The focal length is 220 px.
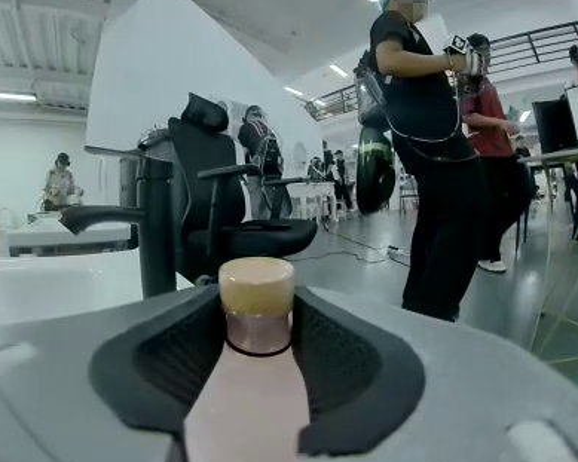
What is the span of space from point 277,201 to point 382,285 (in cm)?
83.8

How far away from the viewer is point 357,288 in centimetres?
138.6

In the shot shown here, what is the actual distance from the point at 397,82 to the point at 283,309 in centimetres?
99.3

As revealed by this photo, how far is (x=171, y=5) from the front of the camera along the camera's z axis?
175.8 cm

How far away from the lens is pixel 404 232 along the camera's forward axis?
110.93 inches

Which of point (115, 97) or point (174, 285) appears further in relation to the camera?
point (115, 97)

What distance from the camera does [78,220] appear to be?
153mm

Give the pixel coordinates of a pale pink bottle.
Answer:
(245,413)

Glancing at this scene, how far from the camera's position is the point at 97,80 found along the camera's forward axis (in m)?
0.99

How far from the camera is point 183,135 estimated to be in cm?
93.0

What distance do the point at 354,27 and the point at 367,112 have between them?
6169 mm

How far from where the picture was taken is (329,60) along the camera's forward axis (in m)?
5.81

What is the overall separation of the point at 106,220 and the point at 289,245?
0.69m

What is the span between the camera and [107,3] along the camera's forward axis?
0.96 metres

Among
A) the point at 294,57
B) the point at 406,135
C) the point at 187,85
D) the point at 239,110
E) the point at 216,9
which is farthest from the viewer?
the point at 294,57

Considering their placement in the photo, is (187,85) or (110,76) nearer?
(110,76)

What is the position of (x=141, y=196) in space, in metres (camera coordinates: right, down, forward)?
(-0.158, -0.031, 0.209)

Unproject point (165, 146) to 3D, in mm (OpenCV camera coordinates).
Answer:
(-725, -477, 1125)
